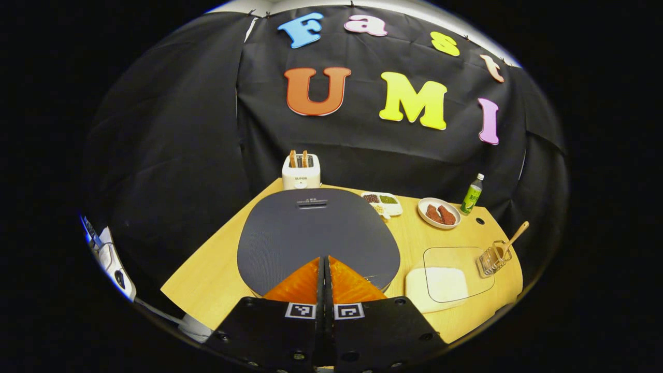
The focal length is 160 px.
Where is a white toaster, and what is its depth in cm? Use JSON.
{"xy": [301, 173], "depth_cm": 48.2}
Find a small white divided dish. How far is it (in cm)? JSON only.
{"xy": [382, 203], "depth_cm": 61.1}
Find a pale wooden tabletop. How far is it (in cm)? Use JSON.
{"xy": [217, 269], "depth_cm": 28.5}
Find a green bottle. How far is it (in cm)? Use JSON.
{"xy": [472, 194], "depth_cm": 50.2}
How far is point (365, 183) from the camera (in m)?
0.81
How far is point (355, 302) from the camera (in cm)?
6.7
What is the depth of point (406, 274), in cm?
32.3
